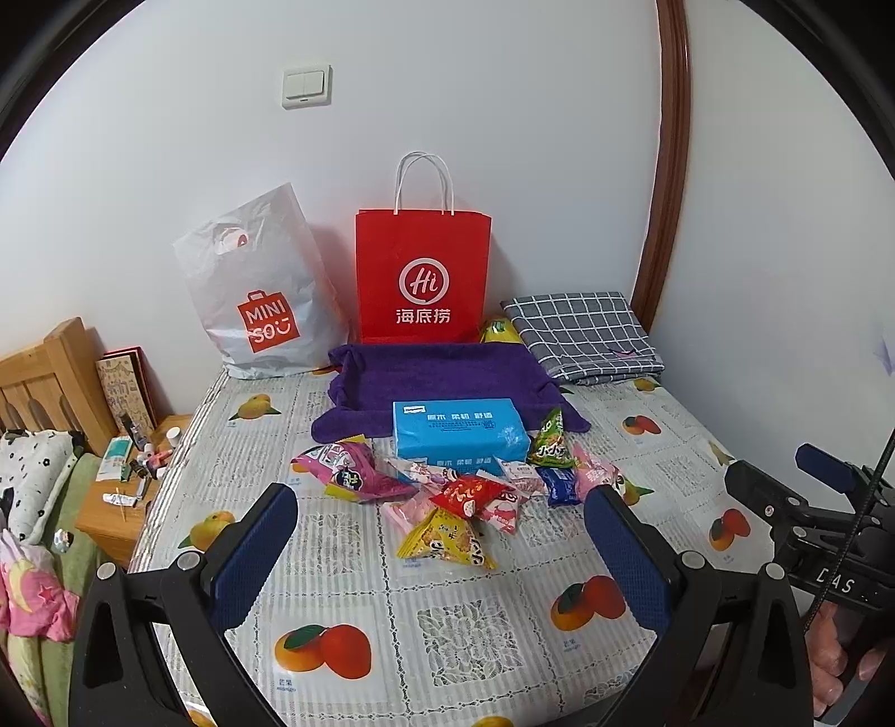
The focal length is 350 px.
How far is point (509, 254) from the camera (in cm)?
67.3
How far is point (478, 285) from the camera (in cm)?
58.7
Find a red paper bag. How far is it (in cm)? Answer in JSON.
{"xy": [420, 261], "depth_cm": 54.2}
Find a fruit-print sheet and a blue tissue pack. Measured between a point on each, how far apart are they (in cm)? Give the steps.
Fruit-print sheet: at (455, 645), depth ≈ 23.0 cm
Blue tissue pack: at (461, 435), depth ≈ 38.1 cm
Difference across the image ≈ 16.3 cm
Depth difference = 38.1 - 23.0 = 15.1 cm
Distance = √(difference across the image² + depth difference²) = √(16.3² + 15.1²) = 22.2 cm
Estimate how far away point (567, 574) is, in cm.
29.2
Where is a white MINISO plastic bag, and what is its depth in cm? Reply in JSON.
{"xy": [262, 296], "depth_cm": 47.9}
